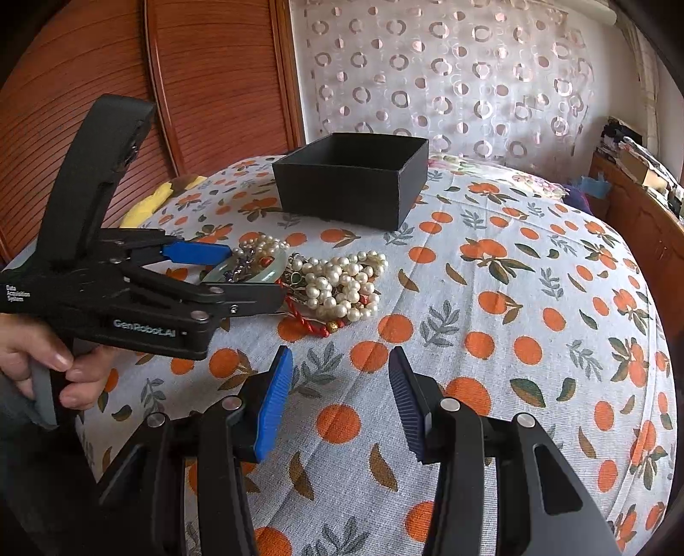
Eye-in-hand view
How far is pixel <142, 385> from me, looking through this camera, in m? roughly 0.133 m
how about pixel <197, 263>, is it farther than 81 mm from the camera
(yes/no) yes
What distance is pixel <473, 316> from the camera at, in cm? roughly 15.3 cm
